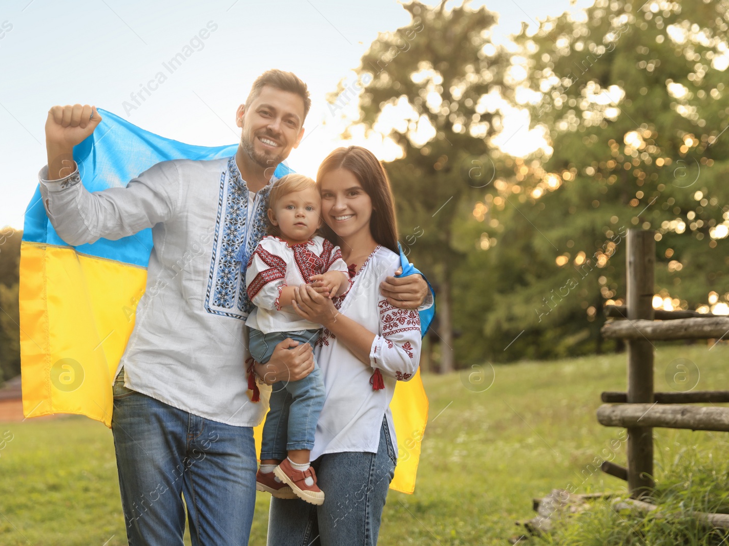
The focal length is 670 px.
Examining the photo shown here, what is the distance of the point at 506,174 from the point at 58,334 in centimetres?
2110

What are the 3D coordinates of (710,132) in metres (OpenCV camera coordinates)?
(9.45, -3.84, 18.24)

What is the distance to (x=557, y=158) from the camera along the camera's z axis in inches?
819

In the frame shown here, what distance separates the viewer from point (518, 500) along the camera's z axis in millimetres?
6719

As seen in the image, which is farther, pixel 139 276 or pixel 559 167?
pixel 559 167

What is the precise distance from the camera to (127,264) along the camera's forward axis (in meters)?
2.68

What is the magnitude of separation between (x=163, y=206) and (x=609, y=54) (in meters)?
20.6

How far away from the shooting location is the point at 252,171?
265cm

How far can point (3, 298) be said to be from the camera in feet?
73.2

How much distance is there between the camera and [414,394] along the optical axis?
10.1ft

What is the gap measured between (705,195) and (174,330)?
1855 centimetres

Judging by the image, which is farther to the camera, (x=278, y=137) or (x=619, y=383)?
(x=619, y=383)

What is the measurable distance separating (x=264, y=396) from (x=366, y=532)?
643 mm

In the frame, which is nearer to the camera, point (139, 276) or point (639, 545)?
point (139, 276)

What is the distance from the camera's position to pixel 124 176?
2.62 metres

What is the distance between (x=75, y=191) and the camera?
7.41ft

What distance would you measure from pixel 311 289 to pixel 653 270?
3.25 meters

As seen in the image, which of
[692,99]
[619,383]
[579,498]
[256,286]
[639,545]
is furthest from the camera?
[692,99]

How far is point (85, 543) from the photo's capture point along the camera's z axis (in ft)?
19.4

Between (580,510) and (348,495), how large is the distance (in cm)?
286

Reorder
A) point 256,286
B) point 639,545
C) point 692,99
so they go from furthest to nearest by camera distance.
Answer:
point 692,99 → point 639,545 → point 256,286

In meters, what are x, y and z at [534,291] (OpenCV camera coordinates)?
(5.56, 0.62, 21.93)

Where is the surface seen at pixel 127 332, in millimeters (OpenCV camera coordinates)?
(-928, 235, 2656)
